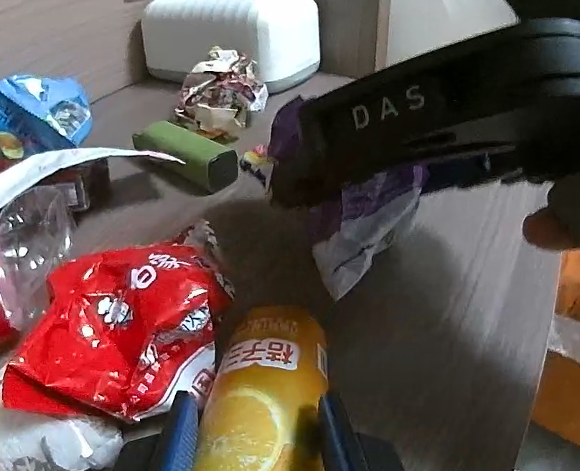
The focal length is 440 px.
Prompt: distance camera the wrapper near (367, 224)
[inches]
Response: 6.6 inches

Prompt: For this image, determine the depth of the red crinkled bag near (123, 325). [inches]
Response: 5.0 inches

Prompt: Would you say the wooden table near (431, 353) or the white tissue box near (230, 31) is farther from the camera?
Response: the white tissue box

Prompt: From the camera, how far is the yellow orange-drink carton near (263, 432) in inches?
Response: 4.1 inches

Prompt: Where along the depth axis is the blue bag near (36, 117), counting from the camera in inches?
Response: 9.9 inches

